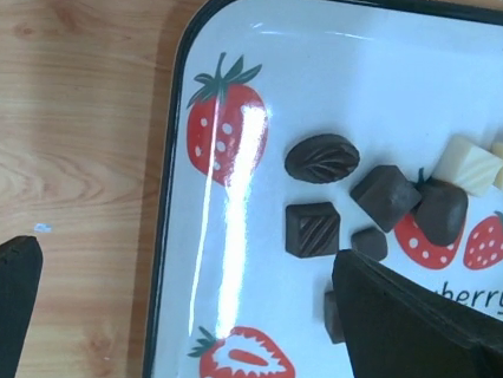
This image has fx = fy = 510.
[request] If you cut the photo in half but wanted to keep the part of the strawberry-printed white tray at <389, 70>, which half would you throw away, right or left?
[reply] left
[request] Seen from the wrist camera, if the gripper carried a box over to the chocolate at <322, 158>, which way would the gripper move, left or right?
[reply] right
[request] Dragging the strawberry-printed white tray at <389, 70> to the left in the image: away from the centre or toward the centre?
[reply] toward the centre
